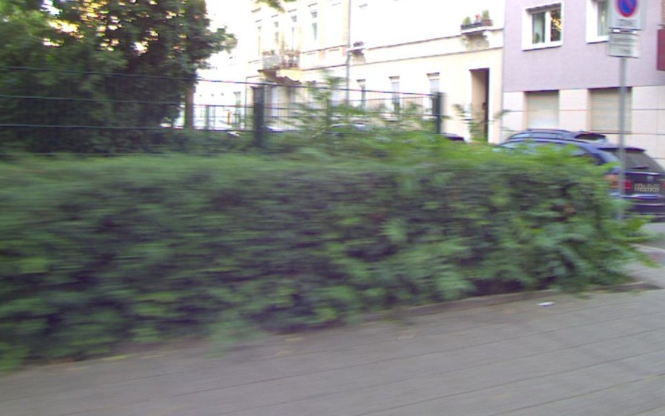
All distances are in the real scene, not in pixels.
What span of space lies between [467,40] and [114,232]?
2398 cm

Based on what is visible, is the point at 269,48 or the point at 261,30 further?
the point at 261,30

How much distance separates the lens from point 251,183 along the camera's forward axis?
4.66 meters

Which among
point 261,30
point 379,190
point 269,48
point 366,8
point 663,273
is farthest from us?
point 261,30

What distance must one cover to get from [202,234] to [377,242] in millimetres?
1458

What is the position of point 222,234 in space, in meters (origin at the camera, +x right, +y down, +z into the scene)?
(-0.71, 0.16, 4.53)

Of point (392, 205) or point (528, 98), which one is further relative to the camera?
point (528, 98)

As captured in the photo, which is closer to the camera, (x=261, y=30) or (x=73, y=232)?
(x=73, y=232)

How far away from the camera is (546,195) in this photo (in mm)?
6205

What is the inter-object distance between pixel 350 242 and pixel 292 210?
58 centimetres

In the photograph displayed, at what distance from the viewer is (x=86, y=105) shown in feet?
50.8

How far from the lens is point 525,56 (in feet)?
78.1

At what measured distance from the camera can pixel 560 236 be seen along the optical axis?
648 cm

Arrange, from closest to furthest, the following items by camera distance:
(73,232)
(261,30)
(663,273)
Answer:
(73,232), (663,273), (261,30)

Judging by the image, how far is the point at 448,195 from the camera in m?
5.52

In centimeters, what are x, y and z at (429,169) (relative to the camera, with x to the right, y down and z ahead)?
(77, -29, 554)

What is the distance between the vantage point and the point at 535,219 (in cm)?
632

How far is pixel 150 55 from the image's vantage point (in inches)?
614

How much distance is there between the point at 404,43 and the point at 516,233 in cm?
2491

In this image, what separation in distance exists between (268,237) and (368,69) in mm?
28638

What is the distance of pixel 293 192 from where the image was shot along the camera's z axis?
15.9 ft

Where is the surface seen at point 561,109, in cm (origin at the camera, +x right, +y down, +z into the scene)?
(749, -308, 2264)

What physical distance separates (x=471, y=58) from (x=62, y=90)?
624 inches
